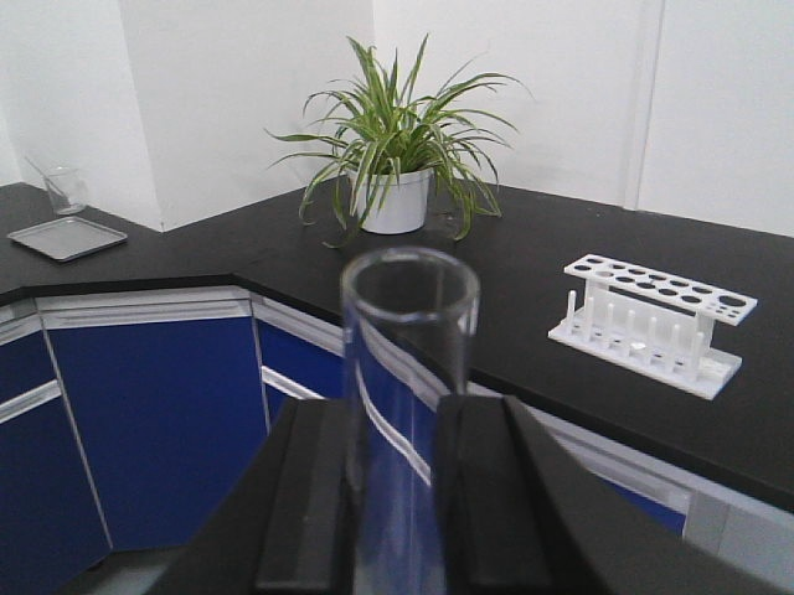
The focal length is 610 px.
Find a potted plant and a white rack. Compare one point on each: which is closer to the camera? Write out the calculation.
Potted plant: pixel (392, 139), depth ~ 114.0 cm
White rack: pixel (643, 319), depth ~ 78.6 cm
Compare the depths: 78.6 < 114.0
Answer: white rack
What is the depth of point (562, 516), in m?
0.077
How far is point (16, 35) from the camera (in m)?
1.405
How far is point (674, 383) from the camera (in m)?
0.744
